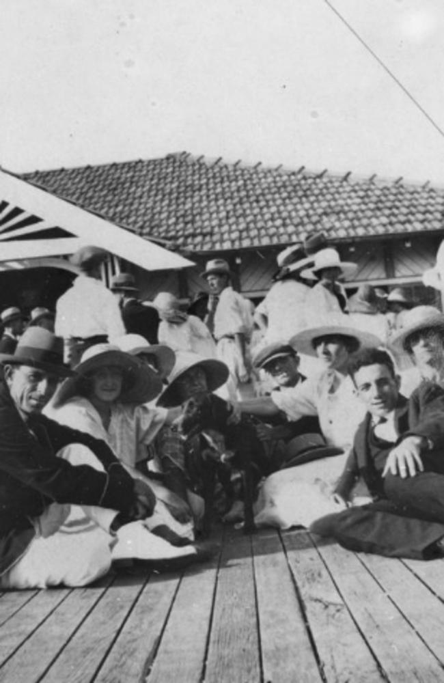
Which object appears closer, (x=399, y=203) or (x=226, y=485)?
(x=226, y=485)

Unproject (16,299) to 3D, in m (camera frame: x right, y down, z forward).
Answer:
(-2.59, -0.53, 9.01)

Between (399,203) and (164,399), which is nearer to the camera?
(164,399)

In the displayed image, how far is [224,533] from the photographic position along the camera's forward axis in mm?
4863

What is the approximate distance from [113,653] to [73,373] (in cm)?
202

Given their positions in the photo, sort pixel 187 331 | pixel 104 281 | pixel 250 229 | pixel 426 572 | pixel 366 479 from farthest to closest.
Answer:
pixel 250 229
pixel 104 281
pixel 187 331
pixel 366 479
pixel 426 572

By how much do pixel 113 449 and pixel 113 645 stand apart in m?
1.84

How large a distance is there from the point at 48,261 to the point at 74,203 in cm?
71

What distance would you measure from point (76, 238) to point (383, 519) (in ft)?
16.5

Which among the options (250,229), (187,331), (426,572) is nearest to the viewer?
(426,572)

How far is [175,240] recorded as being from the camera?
33.7 ft

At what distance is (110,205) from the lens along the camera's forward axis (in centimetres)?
1194

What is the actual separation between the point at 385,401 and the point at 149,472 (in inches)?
64.2

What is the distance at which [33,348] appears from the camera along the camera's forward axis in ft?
14.5

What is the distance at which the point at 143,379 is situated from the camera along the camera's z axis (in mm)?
4875

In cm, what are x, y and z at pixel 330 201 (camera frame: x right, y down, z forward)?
(171, -220, 1130)

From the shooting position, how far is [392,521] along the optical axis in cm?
409

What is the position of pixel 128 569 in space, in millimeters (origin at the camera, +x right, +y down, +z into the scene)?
(-541, 1312, 4129)

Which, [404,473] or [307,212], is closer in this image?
[404,473]

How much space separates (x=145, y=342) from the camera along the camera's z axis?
527 cm

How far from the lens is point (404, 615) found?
300 cm

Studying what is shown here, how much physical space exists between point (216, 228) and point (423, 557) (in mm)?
7232

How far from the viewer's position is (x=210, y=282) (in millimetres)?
6445
